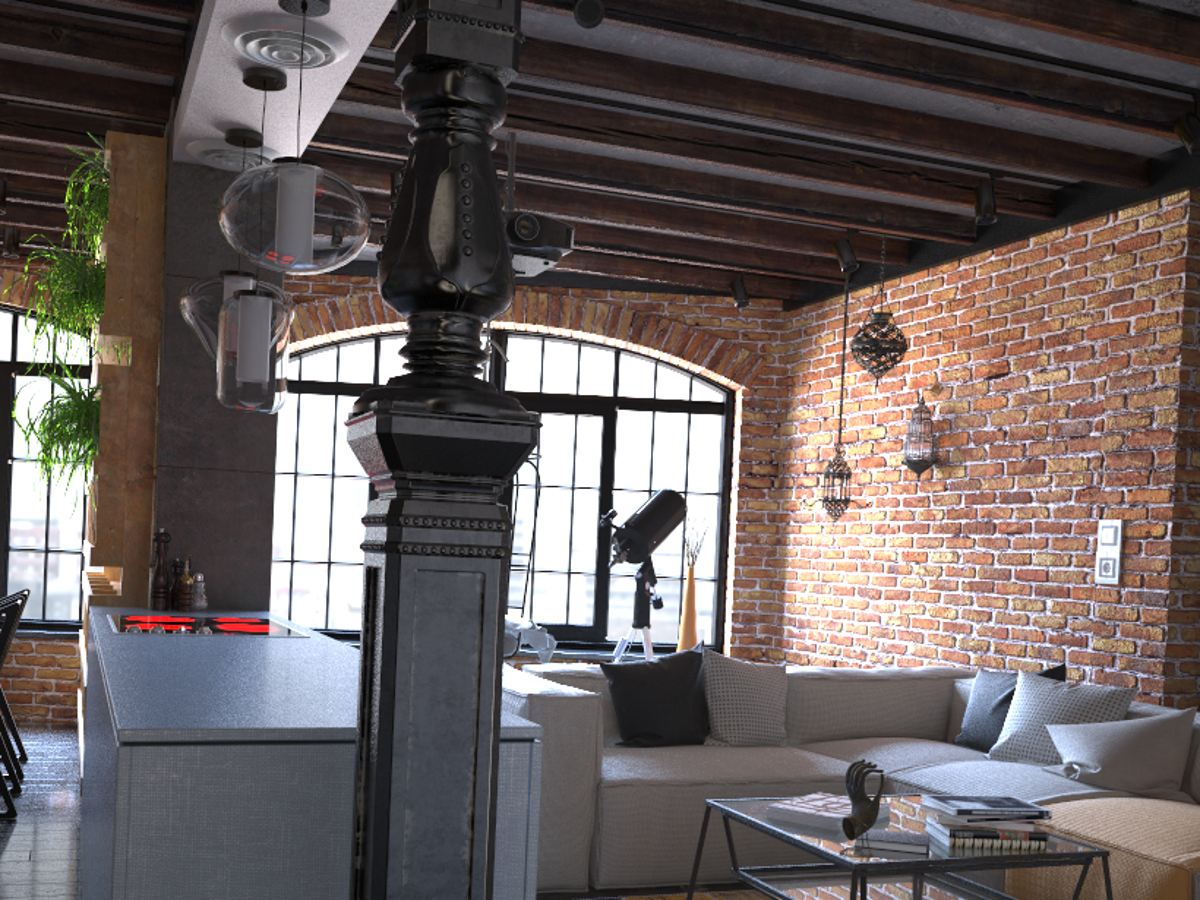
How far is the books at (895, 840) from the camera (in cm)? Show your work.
Opposite edges: (853, 841), (928, 845)
Actual span ≈ 19.0 cm
Span in the image = √((928 − 853)² + (845 − 841)²) = 75 px
Focal length ≈ 1300 px
Depth = focal length × actual span / span in the image = 1300 × 19.0 / 75 = 329.3 cm
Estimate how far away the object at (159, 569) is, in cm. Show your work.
Opposite edges: (161, 528), (159, 610)
Actual span ≈ 27.9 cm
Span in the image = √((161 − 159)² + (610 − 528)²) = 82 px
Depth = focal length × actual span / span in the image = 1300 × 27.9 / 82 = 442.3 cm
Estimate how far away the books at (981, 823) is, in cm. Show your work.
Opposite edges: (925, 818), (1038, 828)
Actual span ≈ 29.5 cm
Span in the image = √((1038 − 925)² + (828 − 818)²) = 113 px
Depth = focal length × actual span / span in the image = 1300 × 29.5 / 113 = 339.4 cm
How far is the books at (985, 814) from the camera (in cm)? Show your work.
Opposite edges: (924, 811), (1051, 812)
Actual span ≈ 32.9 cm
Span in the image = √((1051 − 924)² + (812 − 811)²) = 127 px
Depth = focal length × actual span / span in the image = 1300 × 32.9 / 127 = 336.8 cm
